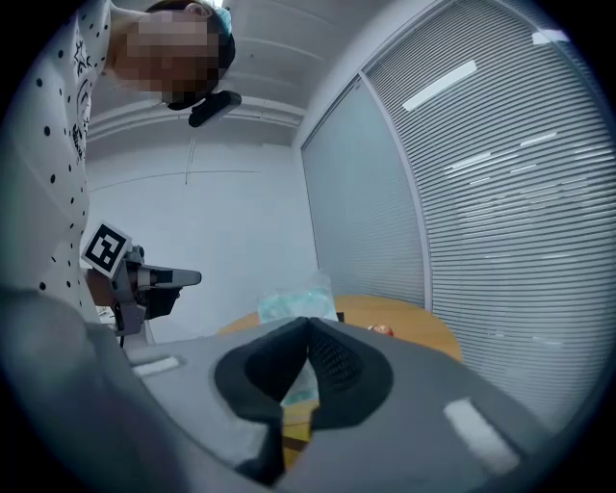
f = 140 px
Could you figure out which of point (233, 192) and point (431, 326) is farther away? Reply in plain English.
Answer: Of point (233, 192) and point (431, 326), the camera is farther from point (233, 192).
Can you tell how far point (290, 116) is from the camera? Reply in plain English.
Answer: The depth at point (290, 116) is 5.0 ft.
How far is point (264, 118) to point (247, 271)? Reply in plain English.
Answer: The 3D distance between point (264, 118) and point (247, 271) comes to 6.0 ft.
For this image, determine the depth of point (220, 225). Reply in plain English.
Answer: The image puts point (220, 225) at a depth of 4.5 ft.
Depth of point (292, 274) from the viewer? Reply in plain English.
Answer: Seen from the camera, point (292, 274) lies at a depth of 5.1 ft.
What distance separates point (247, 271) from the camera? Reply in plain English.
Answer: From the viewpoint of this photo, point (247, 271) is 4.6 ft away.
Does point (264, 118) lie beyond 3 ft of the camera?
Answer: Yep
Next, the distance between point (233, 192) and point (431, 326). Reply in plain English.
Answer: Measured point to point, point (233, 192) and point (431, 326) are 6.3 ft apart.
